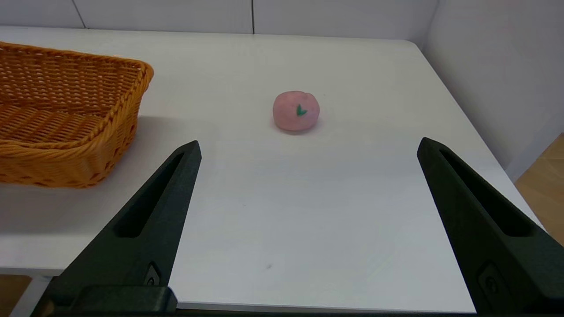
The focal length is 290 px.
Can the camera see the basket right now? Yes
